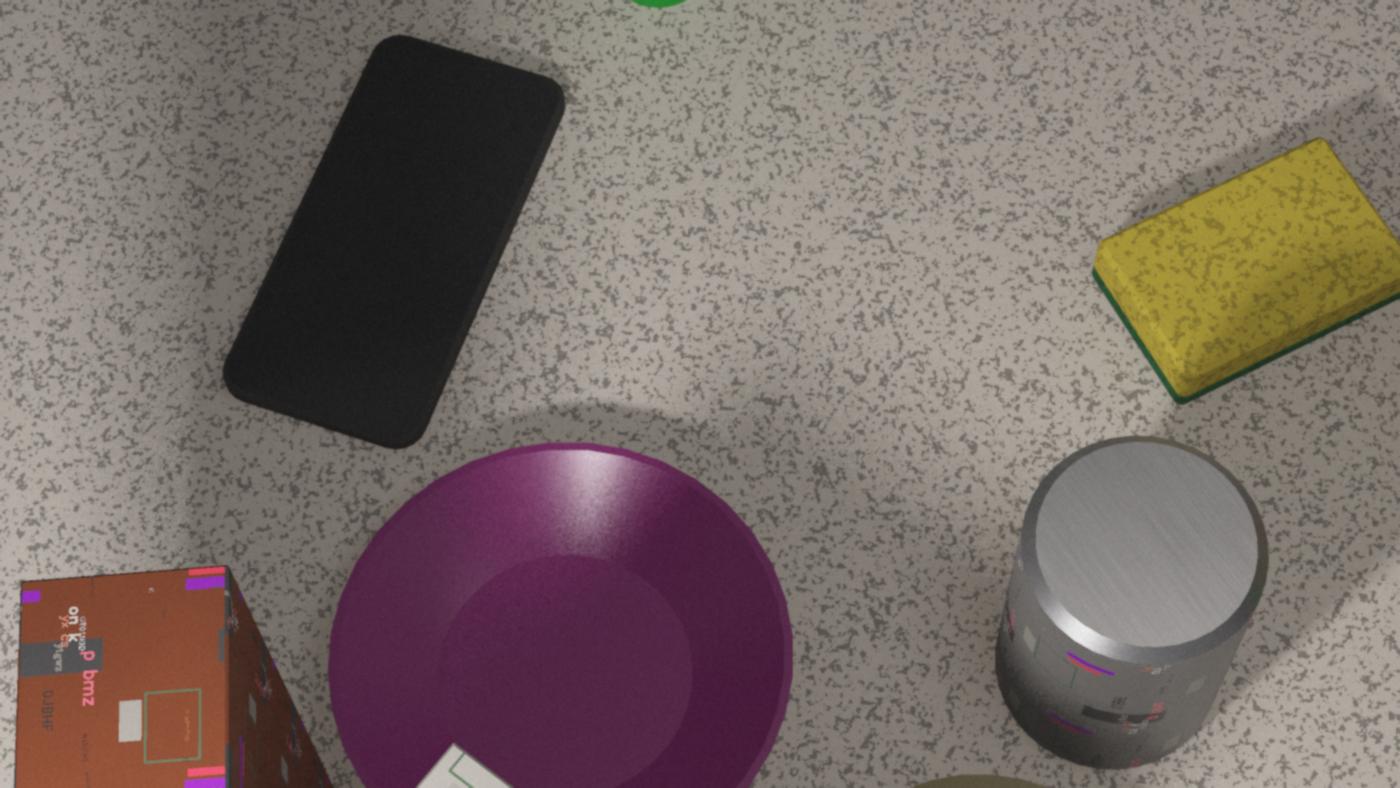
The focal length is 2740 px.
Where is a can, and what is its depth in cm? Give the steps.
Location: (1128, 600)
Opposite edges: (1015, 558), (1238, 647)
Size in the image = √((1238 - 1015)² + (647 - 558)²) = 240 px
Physical size ≈ 7.1 cm
Distance from the camera = focal length × physical size / size in the image = 2740 × 7.1 / 240 = 81.1 cm
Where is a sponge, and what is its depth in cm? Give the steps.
Location: (1249, 270)
Opposite edges: (1127, 329), (1374, 208)
Size in the image = √((1374 - 1127)² + (329 - 208)²) = 275 px
Physical size ≈ 9.7 cm
Distance from the camera = focal length × physical size / size in the image = 2740 × 9.7 / 275 = 96.6 cm
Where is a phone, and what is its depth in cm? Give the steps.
Location: (395, 242)
Opposite edges: (302, 198), (490, 280)
Size in the image = √((490 - 302)² + (280 - 198)²) = 205 px
Physical size ≈ 7.7 cm
Distance from the camera = focal length × physical size / size in the image = 2740 × 7.7 / 205 = 102.9 cm
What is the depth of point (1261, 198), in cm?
96.4
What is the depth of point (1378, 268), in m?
0.95
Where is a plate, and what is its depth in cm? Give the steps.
Location: (563, 629)
Opposite edges: (335, 615), (788, 615)
Size in the image = 788 - 335 = 453 px
Physical size ≈ 15.0 cm
Distance from the camera = focal length × physical size / size in the image = 2740 × 15.0 / 453 = 90.7 cm
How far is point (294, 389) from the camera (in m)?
0.96
